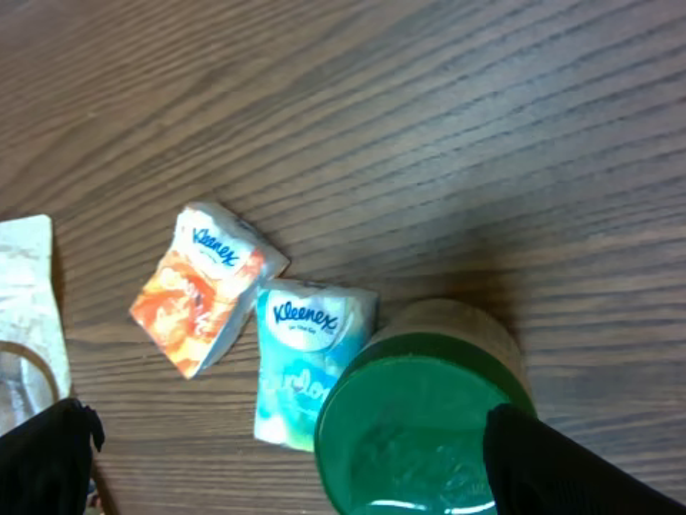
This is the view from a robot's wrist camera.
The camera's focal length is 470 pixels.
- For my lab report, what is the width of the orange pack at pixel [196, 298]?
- Edge to edge, the orange pack at pixel [196, 298] spans 5.1cm.
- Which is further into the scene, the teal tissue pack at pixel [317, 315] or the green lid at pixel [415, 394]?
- For the teal tissue pack at pixel [317, 315] versus the green lid at pixel [415, 394], the deeper object is the teal tissue pack.
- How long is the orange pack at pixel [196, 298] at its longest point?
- The longest measurement of the orange pack at pixel [196, 298] is around 7.7cm.
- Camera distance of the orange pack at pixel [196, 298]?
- The depth of the orange pack at pixel [196, 298] is 22.1cm.
